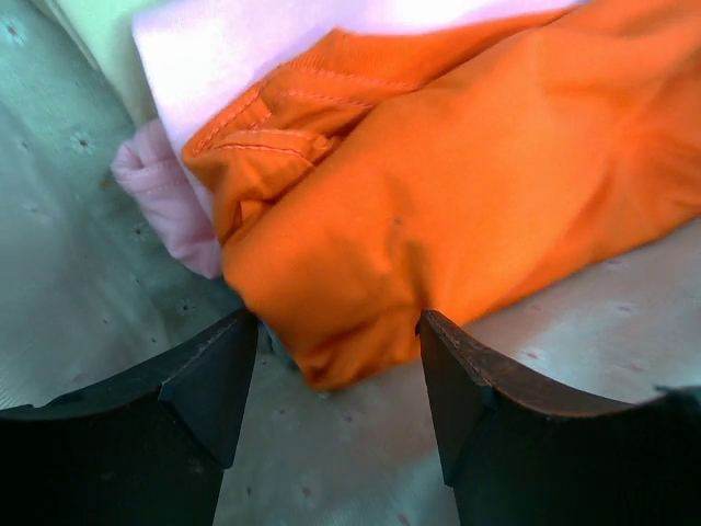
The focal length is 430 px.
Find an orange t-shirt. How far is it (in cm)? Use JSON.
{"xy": [449, 170], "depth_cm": 13.6}
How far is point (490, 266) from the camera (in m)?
0.153
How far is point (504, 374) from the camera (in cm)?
8.7
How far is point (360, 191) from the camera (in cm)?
13.0
